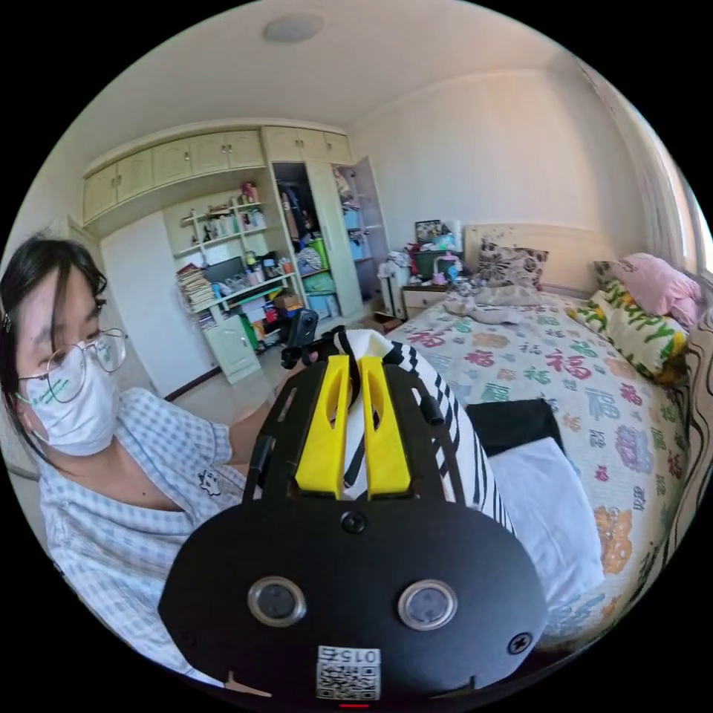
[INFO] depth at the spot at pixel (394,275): 210 centimetres
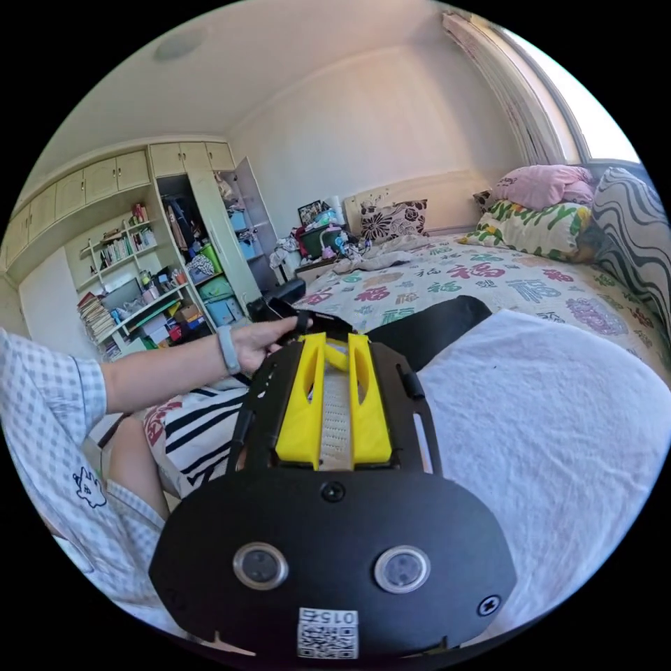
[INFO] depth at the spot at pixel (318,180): 180 centimetres
